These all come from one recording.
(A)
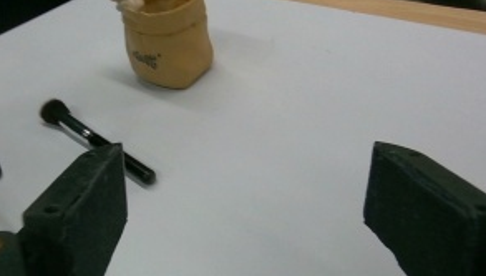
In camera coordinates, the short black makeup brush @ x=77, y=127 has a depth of 297 millimeters.
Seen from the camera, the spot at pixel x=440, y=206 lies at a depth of 78 millimeters.
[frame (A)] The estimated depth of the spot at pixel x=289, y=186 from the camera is 246 millimeters.
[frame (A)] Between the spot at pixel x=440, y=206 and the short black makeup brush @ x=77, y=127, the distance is 286 millimeters.
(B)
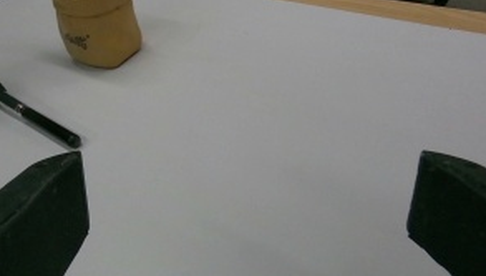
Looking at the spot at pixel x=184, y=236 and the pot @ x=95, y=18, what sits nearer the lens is the spot at pixel x=184, y=236.
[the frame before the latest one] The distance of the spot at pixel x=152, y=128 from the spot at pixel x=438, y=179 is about 251 millimeters.
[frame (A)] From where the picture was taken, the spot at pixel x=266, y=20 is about 430 millimeters away.
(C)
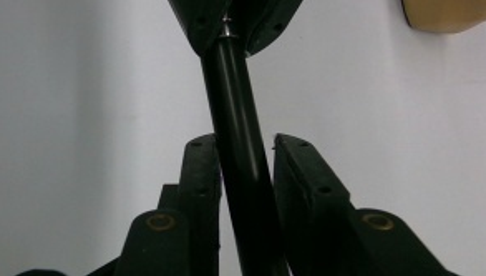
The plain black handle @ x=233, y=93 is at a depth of 91 millimeters.
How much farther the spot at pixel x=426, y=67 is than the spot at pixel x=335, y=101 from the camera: 56 millimeters.
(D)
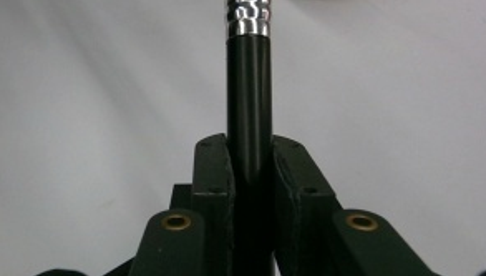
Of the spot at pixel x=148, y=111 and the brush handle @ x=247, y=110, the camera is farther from the spot at pixel x=148, y=111.
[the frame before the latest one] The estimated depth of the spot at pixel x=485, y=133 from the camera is 335 millimeters.
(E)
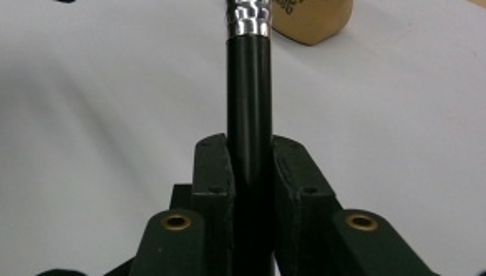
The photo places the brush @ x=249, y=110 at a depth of 81 millimeters.
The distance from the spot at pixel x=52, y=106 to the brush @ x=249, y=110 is 214 millimeters.
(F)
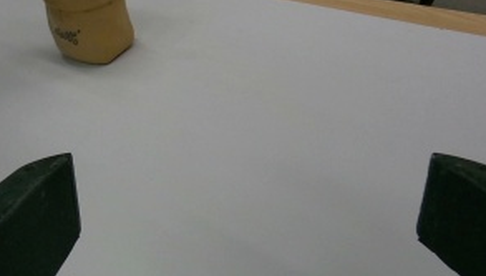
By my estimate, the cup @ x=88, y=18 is 325 millimeters from the camera.
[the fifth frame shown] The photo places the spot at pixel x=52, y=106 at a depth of 245 millimeters.
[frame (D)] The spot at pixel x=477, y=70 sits 280 millimeters from the camera.
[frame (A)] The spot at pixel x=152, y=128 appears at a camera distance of 303 millimeters.
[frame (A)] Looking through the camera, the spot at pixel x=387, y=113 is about 293 millimeters away.
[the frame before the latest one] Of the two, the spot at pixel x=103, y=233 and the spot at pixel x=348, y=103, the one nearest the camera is the spot at pixel x=103, y=233.
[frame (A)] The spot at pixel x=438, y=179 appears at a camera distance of 84 millimeters.
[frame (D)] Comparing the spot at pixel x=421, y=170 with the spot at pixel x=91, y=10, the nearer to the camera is the spot at pixel x=421, y=170.
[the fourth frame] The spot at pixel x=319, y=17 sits 289 millimeters from the camera.
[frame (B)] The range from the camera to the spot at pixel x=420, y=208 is 92 millimeters.
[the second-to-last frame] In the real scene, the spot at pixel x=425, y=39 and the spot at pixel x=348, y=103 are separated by 134 millimeters, point to point.
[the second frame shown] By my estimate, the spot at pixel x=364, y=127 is 283 millimeters from the camera.
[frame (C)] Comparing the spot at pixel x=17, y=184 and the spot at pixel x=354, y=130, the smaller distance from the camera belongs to the spot at pixel x=17, y=184.
